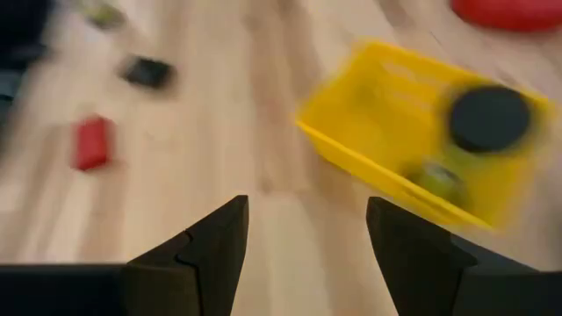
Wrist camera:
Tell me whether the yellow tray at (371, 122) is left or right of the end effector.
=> Should be right.
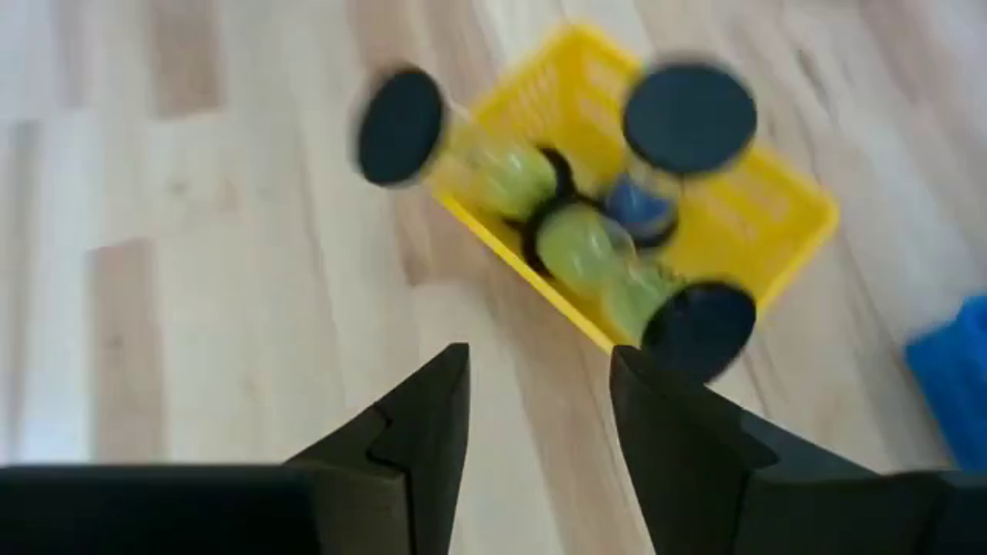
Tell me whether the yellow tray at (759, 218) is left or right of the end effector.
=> Should be right.
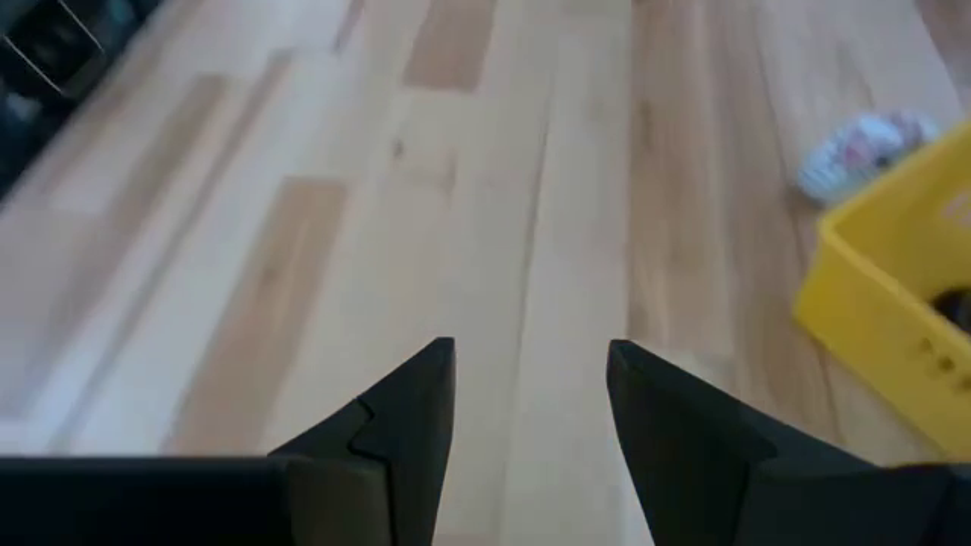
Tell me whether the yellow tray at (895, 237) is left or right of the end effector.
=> Should be right.
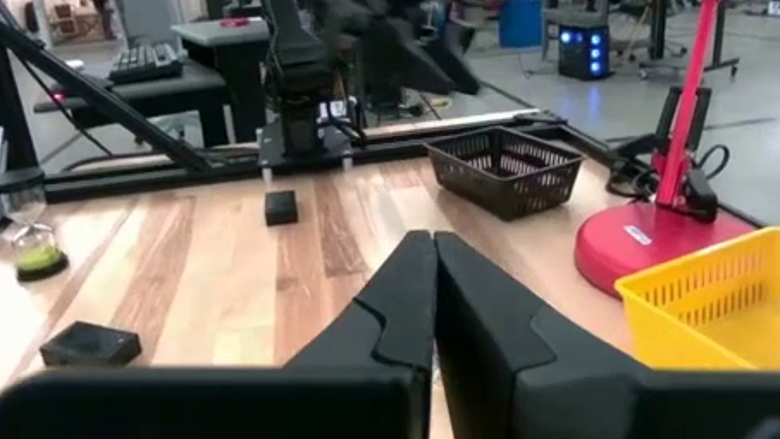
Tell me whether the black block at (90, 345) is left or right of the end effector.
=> Should be left.
